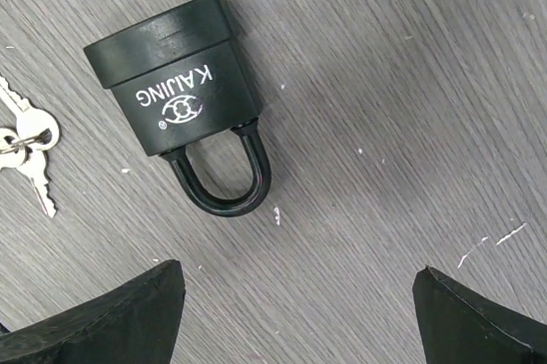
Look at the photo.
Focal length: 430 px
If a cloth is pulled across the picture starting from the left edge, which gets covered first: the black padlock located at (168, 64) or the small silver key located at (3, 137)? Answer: The small silver key.
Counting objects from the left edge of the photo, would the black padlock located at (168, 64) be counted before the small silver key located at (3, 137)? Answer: No.
